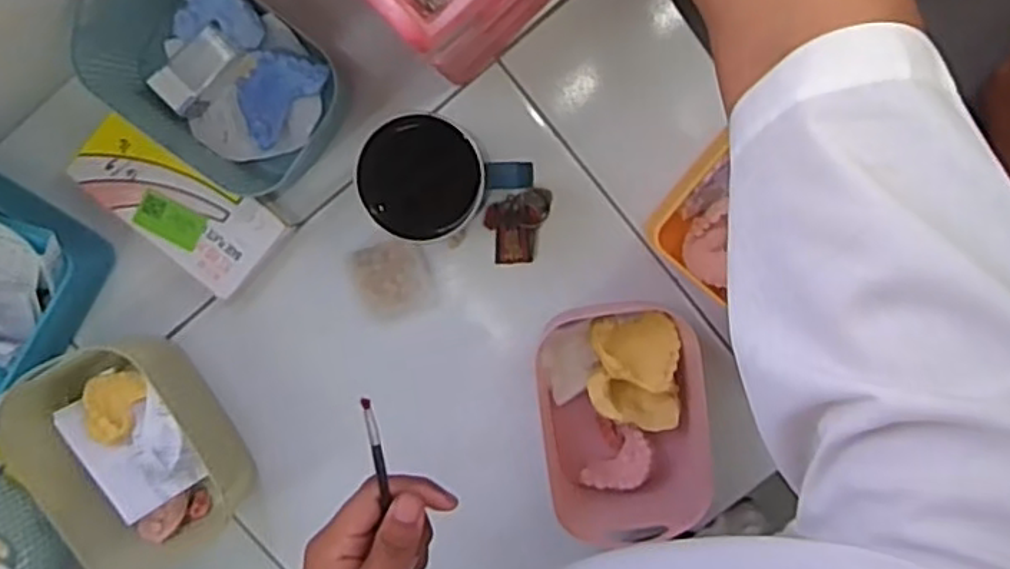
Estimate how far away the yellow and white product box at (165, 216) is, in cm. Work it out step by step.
Endpoints: (90, 133), (258, 266)
True span ~ 16.3 cm
Span in pixels = sqrt((258 - 90)**2 + (266 - 133)**2) = 214 px
Focal length ~ 800 px
Depth = focal length * true span / span in pixels = 800 * 16.3 / 214 = 60.9 cm
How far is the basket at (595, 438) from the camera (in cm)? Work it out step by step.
Endpoints: (624, 302), (624, 545)
True span ~ 18.6 cm
Span in pixels = 545 - 302 = 243 px
Depth = focal length * true span / span in pixels = 800 * 18.6 / 243 = 61.2 cm
